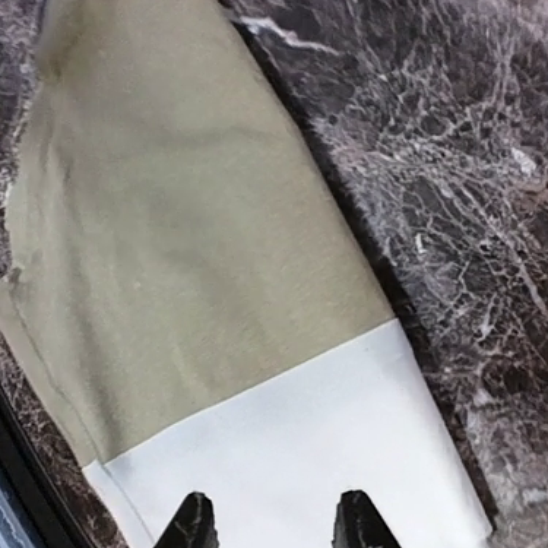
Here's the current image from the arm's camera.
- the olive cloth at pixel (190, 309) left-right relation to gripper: Left.
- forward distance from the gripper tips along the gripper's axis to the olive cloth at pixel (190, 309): 9 centimeters.
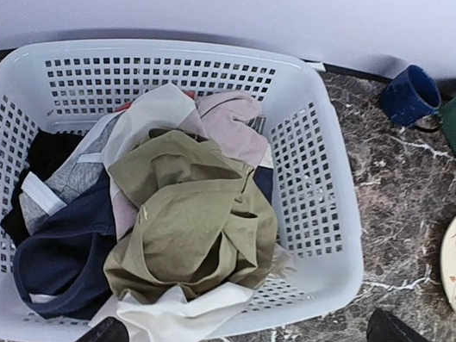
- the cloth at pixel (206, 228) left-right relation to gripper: Left.
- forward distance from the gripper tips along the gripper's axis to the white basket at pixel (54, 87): 22 centimeters.
